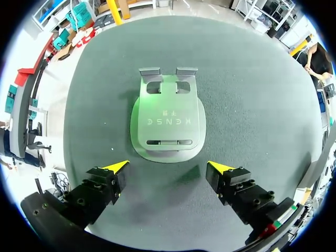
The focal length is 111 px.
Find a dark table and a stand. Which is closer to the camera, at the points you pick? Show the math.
Dark table: at (252, 105), depth ≈ 12.6 cm
Stand: at (167, 118), depth ≈ 10.3 cm
Comparison: 10.3 < 12.6
Closer to the camera: stand
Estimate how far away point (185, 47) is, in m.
0.14
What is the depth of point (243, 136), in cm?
12.0
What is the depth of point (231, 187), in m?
0.06
